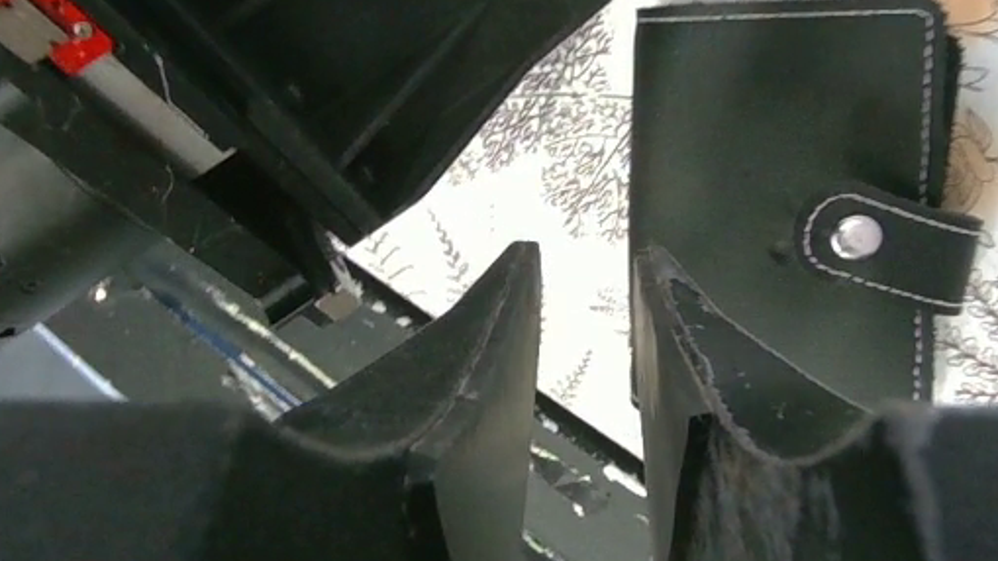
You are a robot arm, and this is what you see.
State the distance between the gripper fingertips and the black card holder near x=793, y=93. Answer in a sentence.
Measured from the fingertips, the black card holder near x=793, y=93 is 7.0 cm away.

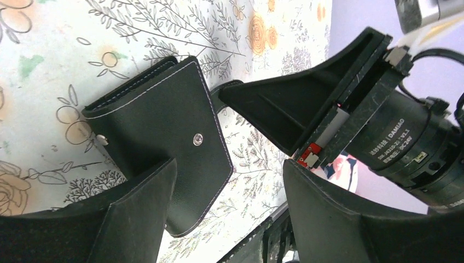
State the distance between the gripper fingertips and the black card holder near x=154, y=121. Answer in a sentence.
Measured from the fingertips, the black card holder near x=154, y=121 is 5.2 cm away.

